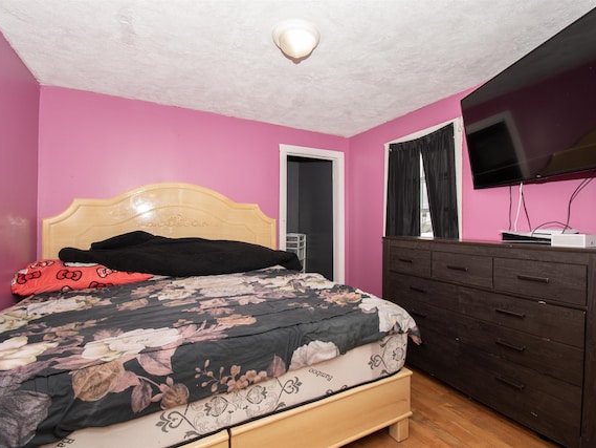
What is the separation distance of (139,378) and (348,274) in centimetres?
320

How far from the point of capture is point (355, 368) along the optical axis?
1461 mm

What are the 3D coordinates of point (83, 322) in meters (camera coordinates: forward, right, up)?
(1.41, -0.98, -0.45)

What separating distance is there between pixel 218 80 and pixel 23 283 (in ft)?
6.63

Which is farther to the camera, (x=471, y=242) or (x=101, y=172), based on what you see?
(x=101, y=172)

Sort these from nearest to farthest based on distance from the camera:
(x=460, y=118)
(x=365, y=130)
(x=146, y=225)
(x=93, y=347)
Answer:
(x=93, y=347)
(x=460, y=118)
(x=146, y=225)
(x=365, y=130)

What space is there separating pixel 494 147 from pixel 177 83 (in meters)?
2.54

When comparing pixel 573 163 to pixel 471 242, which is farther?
pixel 471 242

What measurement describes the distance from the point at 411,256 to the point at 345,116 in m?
1.72

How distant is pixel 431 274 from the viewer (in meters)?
2.17

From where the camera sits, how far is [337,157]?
12.9 ft

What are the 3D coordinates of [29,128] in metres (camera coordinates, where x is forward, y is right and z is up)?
(2.46, -2.12, 0.76)

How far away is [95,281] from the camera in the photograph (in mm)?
2163

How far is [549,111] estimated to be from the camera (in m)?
1.57

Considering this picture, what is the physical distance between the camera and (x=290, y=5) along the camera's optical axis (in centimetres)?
157

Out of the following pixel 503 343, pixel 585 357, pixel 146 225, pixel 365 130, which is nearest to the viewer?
pixel 585 357

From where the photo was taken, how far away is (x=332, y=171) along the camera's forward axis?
411cm

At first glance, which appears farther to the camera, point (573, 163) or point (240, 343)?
point (573, 163)

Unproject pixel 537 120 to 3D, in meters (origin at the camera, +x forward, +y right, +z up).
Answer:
(1.64, 1.39, 0.60)

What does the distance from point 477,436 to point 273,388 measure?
4.18 ft

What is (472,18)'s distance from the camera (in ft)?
5.31

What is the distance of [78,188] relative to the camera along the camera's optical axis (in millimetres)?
2790

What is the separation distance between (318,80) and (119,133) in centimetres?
195
